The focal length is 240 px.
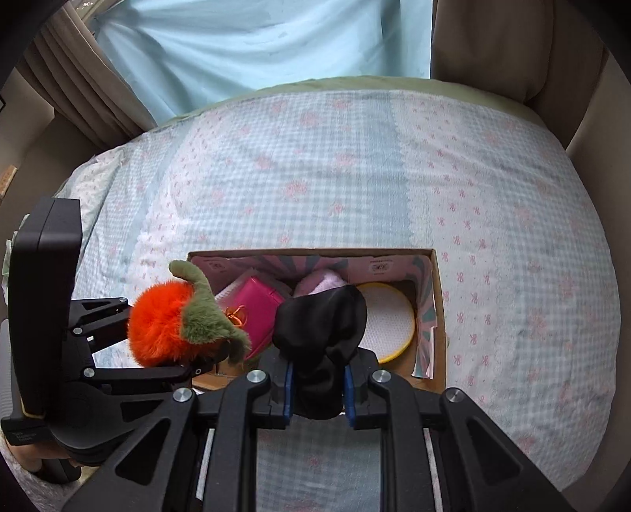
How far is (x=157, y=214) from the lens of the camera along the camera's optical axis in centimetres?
49.5

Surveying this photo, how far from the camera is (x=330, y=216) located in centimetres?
39.4

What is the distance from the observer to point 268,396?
2.88 inches

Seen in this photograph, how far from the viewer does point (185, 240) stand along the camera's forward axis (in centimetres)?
44.4

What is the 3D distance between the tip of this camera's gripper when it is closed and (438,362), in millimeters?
159

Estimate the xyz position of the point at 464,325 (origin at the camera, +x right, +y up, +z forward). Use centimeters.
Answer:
(21.4, -8.1, 29.6)

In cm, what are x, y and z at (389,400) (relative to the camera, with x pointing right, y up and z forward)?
(2.3, -4.2, 6.7)

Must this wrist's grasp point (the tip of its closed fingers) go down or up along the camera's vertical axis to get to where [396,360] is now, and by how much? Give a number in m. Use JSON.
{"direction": "down", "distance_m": 0.085}

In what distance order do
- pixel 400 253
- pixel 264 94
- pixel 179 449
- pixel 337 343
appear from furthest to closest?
pixel 264 94
pixel 400 253
pixel 337 343
pixel 179 449

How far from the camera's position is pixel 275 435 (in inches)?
11.49

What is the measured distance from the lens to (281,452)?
11.02 inches

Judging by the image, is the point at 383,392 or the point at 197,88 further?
the point at 197,88

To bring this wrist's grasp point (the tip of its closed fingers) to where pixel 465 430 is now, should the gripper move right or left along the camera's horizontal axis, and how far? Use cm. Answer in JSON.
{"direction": "right", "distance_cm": 4.1}

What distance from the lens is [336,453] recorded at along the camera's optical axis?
0.876ft

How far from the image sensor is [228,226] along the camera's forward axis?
42.9cm

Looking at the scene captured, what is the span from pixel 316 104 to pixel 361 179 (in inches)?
10.82

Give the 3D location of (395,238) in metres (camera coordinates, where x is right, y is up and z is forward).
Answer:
(0.123, 0.049, 0.361)

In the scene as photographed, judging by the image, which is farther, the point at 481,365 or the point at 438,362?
the point at 481,365

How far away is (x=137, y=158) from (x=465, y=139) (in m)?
1.001

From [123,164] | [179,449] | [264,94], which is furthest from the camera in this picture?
[123,164]

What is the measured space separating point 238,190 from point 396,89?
1.564ft

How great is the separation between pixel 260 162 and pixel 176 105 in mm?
893

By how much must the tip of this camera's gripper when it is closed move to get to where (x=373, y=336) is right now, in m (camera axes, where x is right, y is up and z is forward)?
(0.072, -0.049, 0.167)

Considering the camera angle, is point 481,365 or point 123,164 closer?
point 481,365

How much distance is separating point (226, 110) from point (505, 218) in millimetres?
757

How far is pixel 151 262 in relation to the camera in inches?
17.65

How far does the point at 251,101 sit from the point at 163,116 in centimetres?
72.4
